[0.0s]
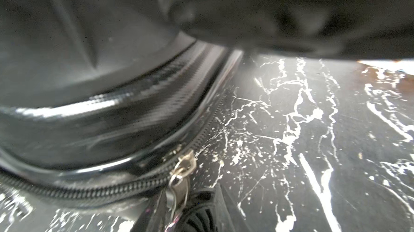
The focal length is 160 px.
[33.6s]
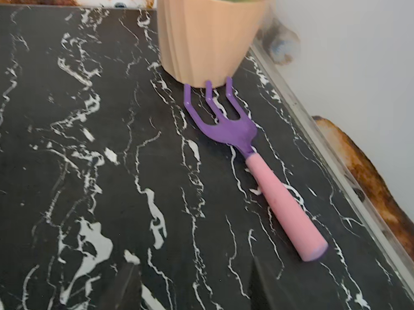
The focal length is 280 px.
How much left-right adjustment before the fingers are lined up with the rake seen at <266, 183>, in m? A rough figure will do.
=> right 0.07
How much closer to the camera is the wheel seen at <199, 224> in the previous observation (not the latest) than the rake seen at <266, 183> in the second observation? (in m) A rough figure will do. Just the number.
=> 0.21
